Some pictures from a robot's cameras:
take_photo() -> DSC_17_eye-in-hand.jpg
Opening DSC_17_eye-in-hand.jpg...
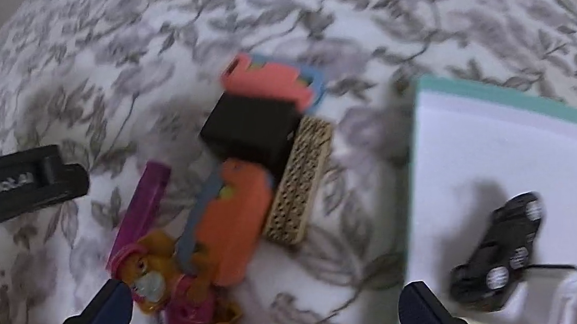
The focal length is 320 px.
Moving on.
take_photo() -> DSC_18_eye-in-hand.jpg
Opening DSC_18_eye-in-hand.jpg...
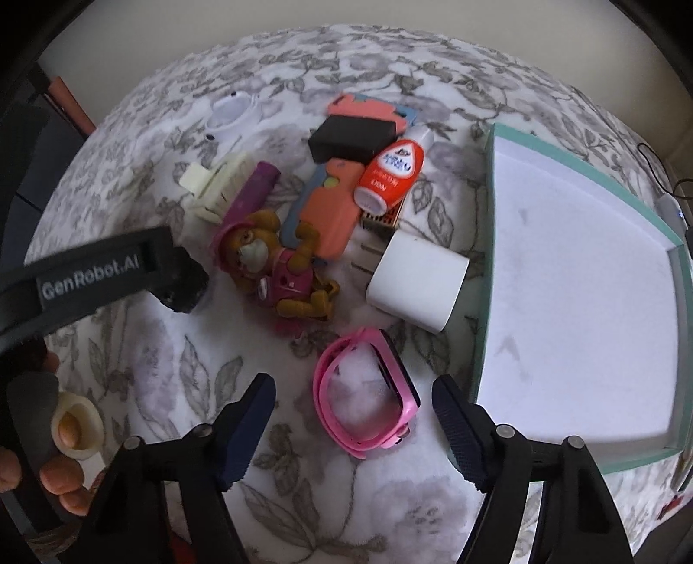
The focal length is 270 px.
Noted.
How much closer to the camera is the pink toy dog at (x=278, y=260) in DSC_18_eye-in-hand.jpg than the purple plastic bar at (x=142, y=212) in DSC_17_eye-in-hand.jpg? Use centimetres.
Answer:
6.1 cm
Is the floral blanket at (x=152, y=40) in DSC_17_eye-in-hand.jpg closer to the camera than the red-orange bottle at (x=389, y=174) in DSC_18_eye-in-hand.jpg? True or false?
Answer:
false
